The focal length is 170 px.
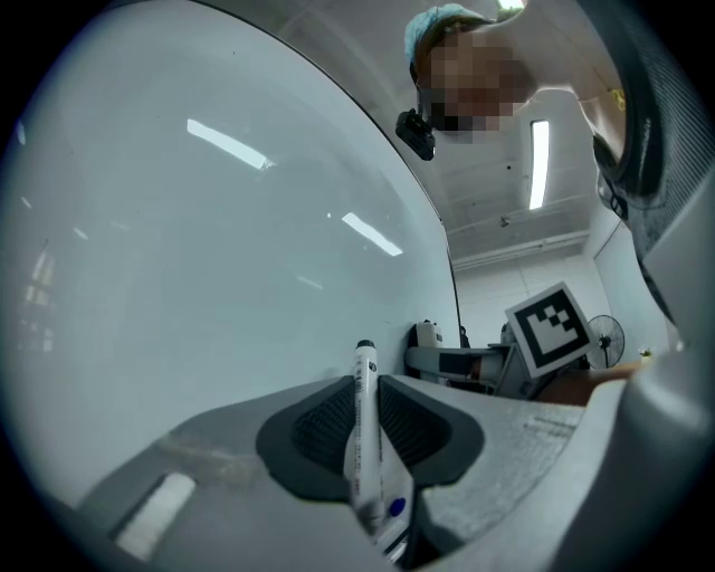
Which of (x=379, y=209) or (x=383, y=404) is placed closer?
(x=383, y=404)

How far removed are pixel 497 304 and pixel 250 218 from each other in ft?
11.178

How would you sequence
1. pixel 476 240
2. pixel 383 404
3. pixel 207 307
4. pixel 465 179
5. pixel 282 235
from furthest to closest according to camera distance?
pixel 476 240 > pixel 465 179 > pixel 282 235 > pixel 383 404 > pixel 207 307

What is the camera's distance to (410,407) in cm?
6.8

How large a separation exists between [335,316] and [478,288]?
11.059 ft

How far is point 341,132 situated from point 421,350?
0.339 meters

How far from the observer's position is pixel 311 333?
119 mm

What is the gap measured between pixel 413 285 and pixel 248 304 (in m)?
0.255

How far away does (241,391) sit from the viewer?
0.242 feet

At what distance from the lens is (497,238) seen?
264.7 cm

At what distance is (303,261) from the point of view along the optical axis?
126 mm

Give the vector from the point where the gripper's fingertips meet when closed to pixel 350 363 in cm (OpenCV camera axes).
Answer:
(-1.7, 1.5, 3.1)

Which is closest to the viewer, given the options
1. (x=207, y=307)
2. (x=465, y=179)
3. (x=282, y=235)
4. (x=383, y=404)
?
(x=207, y=307)

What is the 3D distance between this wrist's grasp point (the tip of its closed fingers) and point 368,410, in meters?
0.031

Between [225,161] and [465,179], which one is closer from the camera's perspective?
[225,161]

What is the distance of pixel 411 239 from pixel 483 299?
3088 mm

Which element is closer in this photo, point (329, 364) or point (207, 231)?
point (207, 231)

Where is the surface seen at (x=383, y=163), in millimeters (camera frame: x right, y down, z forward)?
(51, -268, 316)

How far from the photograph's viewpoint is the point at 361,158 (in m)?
0.239

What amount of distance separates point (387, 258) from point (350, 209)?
0.274ft

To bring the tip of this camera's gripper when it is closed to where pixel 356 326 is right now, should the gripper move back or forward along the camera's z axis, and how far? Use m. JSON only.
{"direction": "forward", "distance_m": 0.047}

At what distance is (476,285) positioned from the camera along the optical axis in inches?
108.31

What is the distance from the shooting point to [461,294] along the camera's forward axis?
2837 millimetres

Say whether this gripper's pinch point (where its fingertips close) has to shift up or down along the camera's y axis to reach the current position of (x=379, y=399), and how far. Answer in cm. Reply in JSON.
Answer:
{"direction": "down", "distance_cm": 2.2}

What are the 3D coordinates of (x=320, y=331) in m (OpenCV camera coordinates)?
(-0.031, 0.034, 0.126)

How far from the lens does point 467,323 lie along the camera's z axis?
2594 millimetres

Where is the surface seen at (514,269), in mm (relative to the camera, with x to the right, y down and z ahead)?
(2855, -316, 2469)
